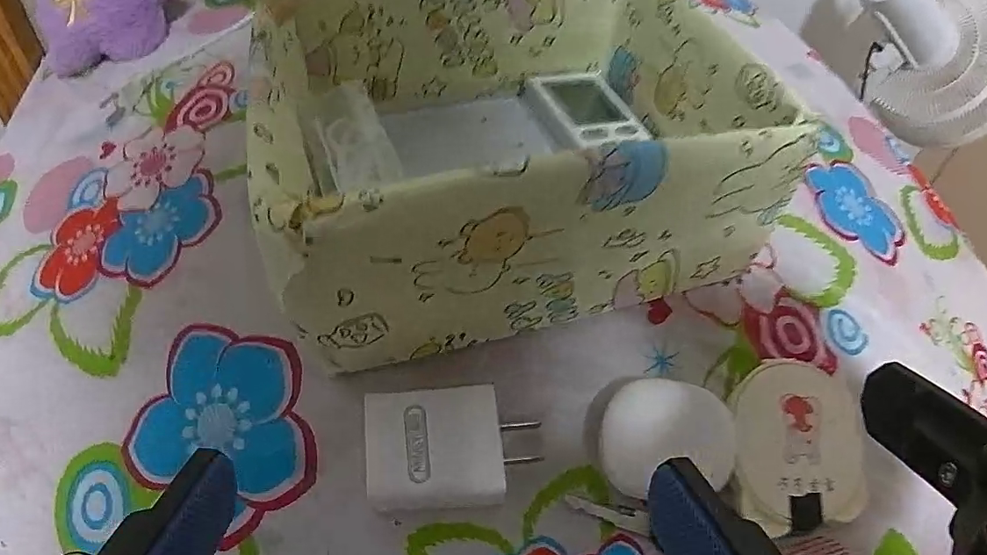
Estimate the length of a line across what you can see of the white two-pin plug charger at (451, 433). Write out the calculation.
Real size ≈ 4.0 cm
Endpoints: (448, 388), (456, 507)
Apparent size = sqrt((456 - 448)^2 + (507 - 388)^2) = 119 px
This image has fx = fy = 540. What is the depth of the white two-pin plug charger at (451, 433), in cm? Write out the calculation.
Distance = focal length * real size / apparent size = 540 * 4.0 / 119 = 18.2 cm
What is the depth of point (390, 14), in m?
0.229
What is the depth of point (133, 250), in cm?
25.3
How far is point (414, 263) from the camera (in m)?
0.152
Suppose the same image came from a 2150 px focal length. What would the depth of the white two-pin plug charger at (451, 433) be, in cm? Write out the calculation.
Distance = focal length * real size / apparent size = 2150 * 4.0 / 119 = 72.3 cm
